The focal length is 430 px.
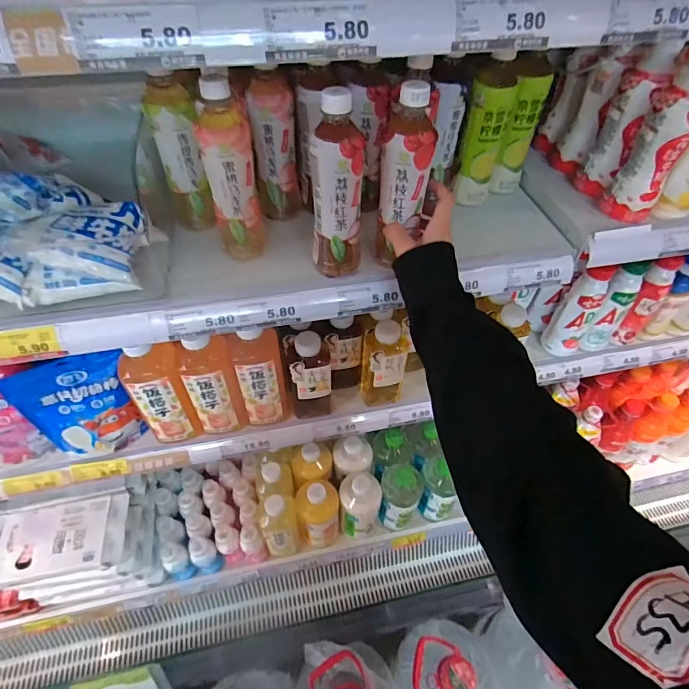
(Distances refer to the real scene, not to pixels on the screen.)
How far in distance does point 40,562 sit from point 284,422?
535 mm

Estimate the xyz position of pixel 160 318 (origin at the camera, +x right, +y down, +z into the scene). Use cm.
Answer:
(-22.5, -3.2, 52.6)

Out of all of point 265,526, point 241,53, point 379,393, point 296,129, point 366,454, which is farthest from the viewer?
point 366,454

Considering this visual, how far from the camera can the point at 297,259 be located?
0.588 m

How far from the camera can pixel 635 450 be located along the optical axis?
1.107m

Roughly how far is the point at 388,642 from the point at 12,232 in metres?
1.156

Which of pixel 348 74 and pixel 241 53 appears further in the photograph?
pixel 348 74

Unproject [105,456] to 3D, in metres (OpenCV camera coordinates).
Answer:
(-0.413, 0.194, 0.741)

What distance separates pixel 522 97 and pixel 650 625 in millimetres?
621

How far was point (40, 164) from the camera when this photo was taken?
709 mm

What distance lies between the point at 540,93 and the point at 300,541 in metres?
0.995

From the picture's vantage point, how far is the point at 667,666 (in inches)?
8.51

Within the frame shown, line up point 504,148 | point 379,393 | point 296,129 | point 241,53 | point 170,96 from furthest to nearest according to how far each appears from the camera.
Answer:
point 379,393
point 504,148
point 296,129
point 170,96
point 241,53

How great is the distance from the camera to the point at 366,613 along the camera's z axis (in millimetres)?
1118

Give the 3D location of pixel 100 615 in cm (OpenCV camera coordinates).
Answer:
(-55.0, 61.1, 96.8)

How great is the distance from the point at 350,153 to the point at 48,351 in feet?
1.394

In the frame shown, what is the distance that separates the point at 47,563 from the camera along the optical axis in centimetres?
80.8

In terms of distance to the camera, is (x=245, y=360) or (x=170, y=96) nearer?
(x=170, y=96)

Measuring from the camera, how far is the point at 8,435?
680mm

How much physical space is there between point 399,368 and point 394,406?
4.68 inches

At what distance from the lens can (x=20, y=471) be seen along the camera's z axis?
28.68 inches

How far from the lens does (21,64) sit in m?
0.311

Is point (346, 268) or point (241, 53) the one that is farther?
point (346, 268)
